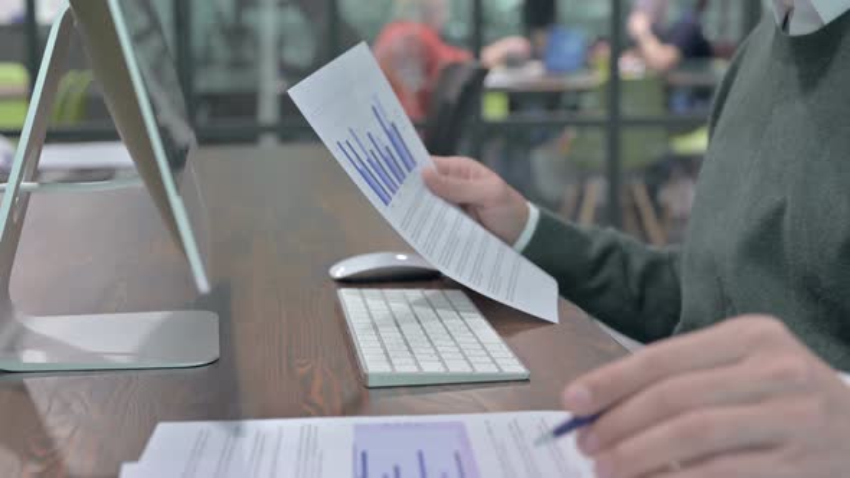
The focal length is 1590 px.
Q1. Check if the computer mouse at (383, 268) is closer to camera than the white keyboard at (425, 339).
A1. Nope

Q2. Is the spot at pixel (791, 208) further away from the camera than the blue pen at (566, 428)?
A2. Yep

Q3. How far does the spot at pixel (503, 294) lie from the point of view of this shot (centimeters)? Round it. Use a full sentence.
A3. Measured from the camera, the spot at pixel (503, 294) is 136 cm away.

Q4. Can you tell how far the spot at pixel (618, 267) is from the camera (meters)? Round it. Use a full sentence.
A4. The camera sees the spot at pixel (618, 267) at a depth of 1.61 m.

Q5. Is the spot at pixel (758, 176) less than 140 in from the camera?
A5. Yep

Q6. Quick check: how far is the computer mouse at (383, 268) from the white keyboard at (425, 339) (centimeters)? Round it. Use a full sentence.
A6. The vector from the computer mouse at (383, 268) to the white keyboard at (425, 339) has a length of 23 cm.

